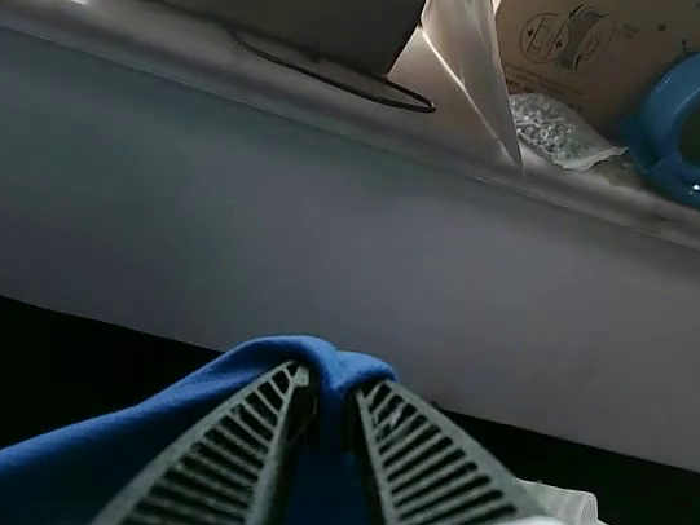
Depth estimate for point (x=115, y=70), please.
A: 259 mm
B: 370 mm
B
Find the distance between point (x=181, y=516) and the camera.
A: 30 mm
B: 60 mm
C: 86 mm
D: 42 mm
C
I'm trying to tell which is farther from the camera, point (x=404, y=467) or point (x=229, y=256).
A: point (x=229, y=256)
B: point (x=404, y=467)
A
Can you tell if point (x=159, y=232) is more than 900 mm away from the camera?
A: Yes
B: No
B
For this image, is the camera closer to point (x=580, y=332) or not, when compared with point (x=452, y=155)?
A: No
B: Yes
A
